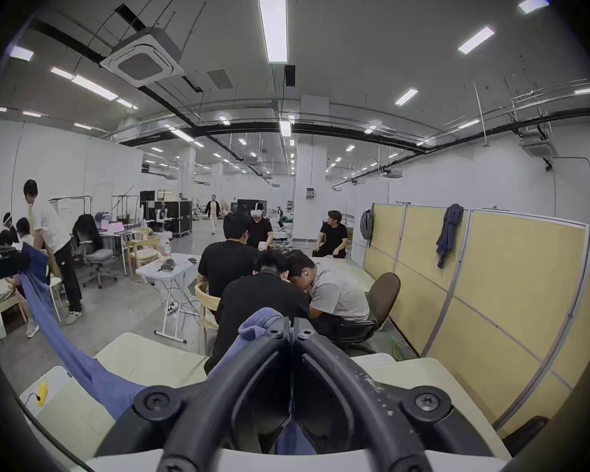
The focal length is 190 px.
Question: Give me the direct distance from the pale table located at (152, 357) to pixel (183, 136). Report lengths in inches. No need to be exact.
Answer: approximately 249 in

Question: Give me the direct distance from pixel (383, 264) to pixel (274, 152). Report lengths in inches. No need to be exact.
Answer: approximately 252 in

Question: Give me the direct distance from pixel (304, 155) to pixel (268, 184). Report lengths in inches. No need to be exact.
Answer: approximately 89 in

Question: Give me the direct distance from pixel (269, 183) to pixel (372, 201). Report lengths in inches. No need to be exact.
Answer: approximately 210 in

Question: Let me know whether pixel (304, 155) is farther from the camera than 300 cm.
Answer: yep

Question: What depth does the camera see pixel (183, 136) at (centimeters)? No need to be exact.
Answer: approximately 497 cm

